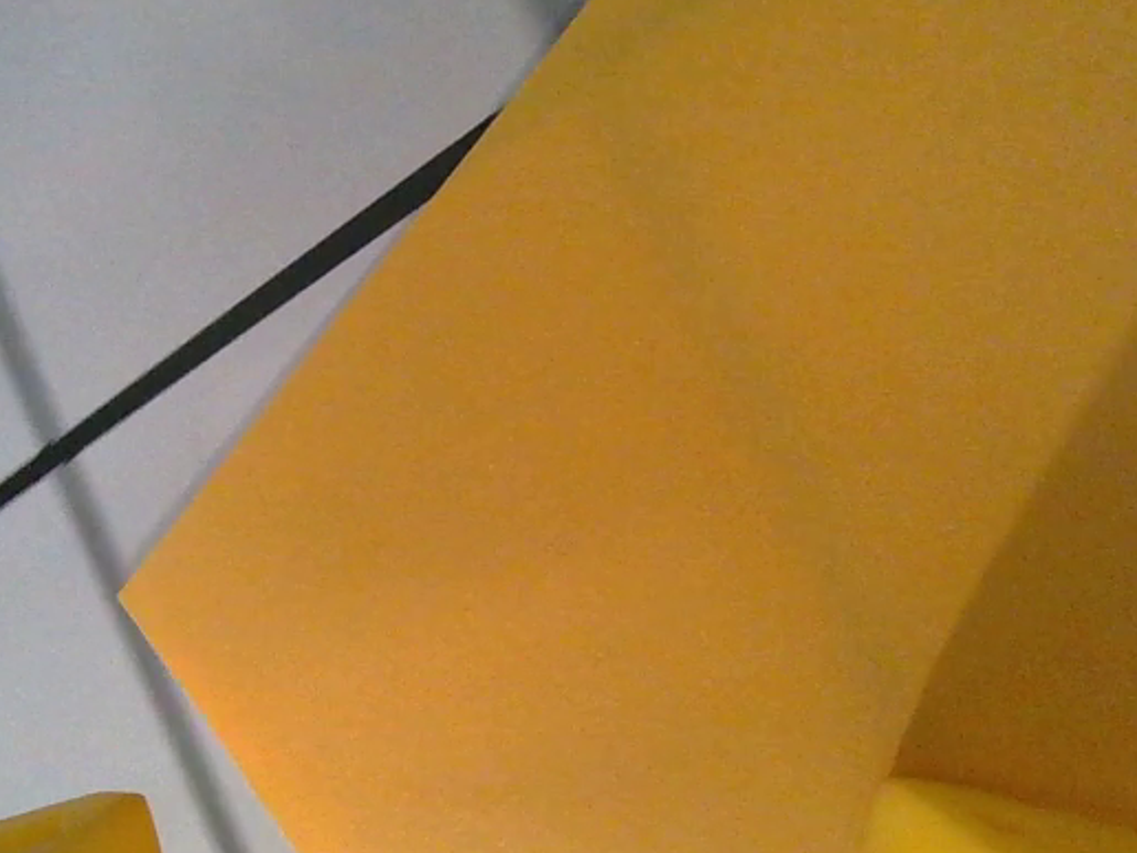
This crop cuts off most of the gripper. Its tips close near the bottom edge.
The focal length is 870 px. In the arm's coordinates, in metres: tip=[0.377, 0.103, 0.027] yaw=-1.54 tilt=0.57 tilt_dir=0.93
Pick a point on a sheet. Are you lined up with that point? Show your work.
Sheet: pixel (666, 459)
Going straight down, the gripper lands at: (567, 773)
Error right in the image ≈ 0.013 m
Error up in the image ≈ 0.040 m
Image right, in the arm's axes = (cos(yaw), sin(yaw)) = (cos(-1.54), sin(-1.54)) = (0.031, -1.000)
Image up, in the arm's axes = (-sin(yaw), cos(yaw)) = (1.000, 0.031)
Move = error right × image right + error up × image up = 0.013 × (0.031, -1.000) + 0.040 × (1.000, 0.031) = (0.040, -0.012) m
Target = tip + move = (0.377, 0.103) + (0.040, -0.012) = (0.417, 0.091) m
Distance to move = √(0.040² + (-0.012)²) = 0.042 m
Lined up (within 0.02 m)? 0.042 ≥ 0.02, so no
